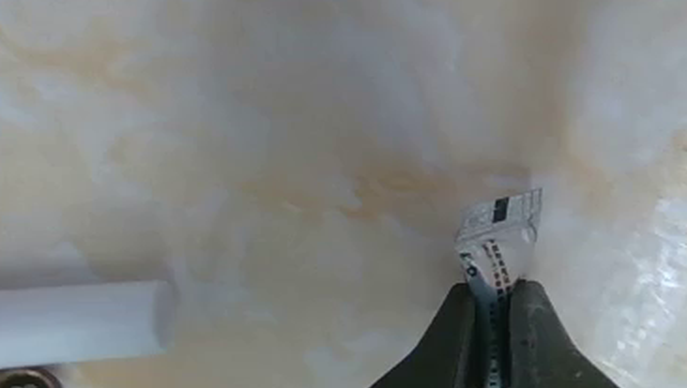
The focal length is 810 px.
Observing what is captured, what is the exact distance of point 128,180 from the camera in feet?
0.488

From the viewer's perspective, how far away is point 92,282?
0.514ft

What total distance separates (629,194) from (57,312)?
0.102 metres

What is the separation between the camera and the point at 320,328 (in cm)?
15.7

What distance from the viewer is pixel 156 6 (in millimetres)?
138

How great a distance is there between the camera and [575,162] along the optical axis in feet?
0.461

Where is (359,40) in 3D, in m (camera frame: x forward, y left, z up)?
(0.136, -0.003, 0.025)

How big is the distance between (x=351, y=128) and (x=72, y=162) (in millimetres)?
48

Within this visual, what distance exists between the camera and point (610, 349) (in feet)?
0.503

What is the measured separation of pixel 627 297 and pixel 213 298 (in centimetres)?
7.8

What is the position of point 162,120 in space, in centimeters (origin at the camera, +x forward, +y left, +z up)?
(14.4, 2.9, 1.2)

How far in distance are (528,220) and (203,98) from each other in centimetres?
5.9

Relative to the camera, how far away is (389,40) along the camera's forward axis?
13.6 centimetres

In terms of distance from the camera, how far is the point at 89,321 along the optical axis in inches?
5.77

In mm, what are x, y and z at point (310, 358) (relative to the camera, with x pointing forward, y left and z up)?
(159, 6, -32)

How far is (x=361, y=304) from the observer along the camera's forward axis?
15.4 cm

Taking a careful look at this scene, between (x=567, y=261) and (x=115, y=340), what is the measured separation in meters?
0.081

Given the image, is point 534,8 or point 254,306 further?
point 254,306

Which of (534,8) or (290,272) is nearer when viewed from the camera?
(534,8)
